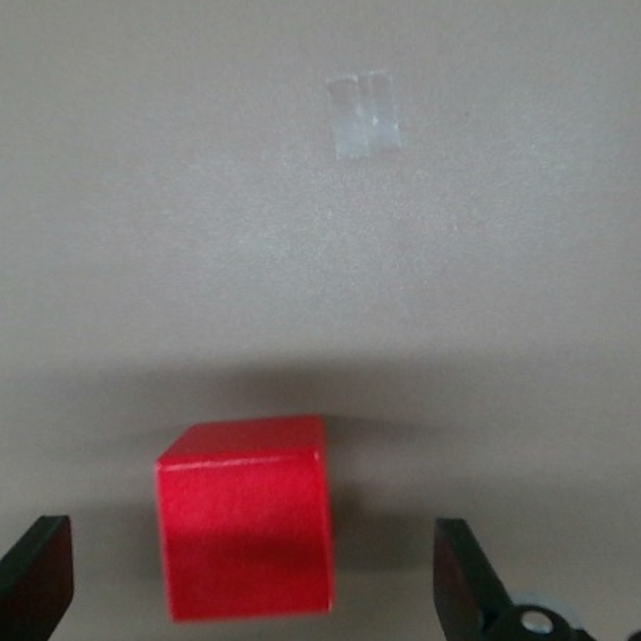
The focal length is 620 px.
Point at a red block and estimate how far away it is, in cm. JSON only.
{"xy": [241, 484], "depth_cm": 16.6}
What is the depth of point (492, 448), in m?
0.218
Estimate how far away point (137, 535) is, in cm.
22.3
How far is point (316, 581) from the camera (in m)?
0.167
